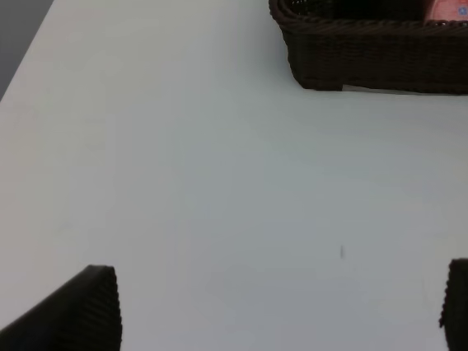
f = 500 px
My fingers vs the dark basket at 451,58: how far apart, left to right? Round it. Don't use digits.
eighteen centimetres to the right
Along the approach axis only, how far from the fingertips to the dark basket at 451,58? Round it. Don't use digits.
thirty-eight centimetres
